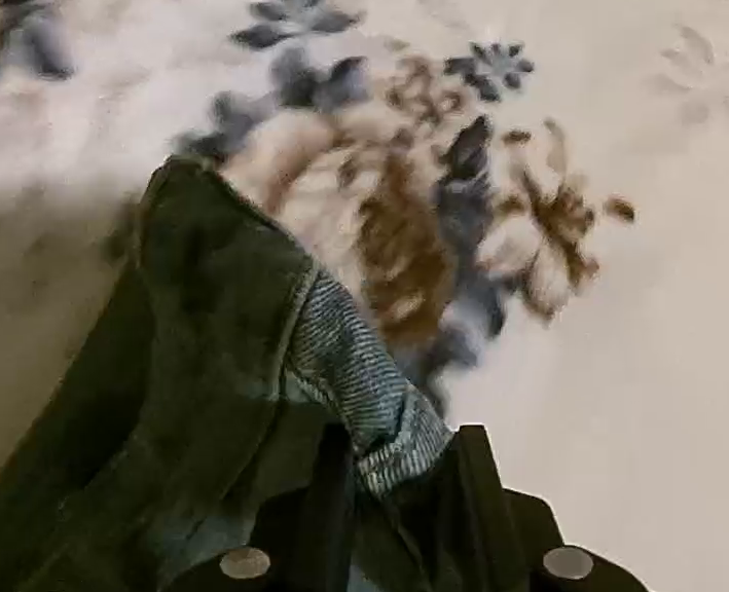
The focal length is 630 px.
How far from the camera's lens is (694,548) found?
0.254 metres

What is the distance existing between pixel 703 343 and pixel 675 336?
1.7cm

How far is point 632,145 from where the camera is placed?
291 mm

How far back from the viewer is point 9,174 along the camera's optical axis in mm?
269

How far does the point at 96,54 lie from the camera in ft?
0.936

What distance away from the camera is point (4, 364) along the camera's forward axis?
253 mm

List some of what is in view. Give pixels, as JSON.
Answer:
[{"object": "jeans", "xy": [208, 361]}]

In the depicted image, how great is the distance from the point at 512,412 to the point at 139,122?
21.8 cm

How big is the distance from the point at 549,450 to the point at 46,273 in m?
0.239

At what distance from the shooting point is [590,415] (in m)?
0.268

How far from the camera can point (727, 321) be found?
27.9cm

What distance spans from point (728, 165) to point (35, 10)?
0.387 metres

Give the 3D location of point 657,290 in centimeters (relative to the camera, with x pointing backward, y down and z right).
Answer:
(-28.0, -0.2, 14.1)

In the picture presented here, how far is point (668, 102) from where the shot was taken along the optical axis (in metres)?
0.297

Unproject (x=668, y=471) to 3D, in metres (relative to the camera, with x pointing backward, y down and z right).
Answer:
(-0.264, 0.084, 0.142)
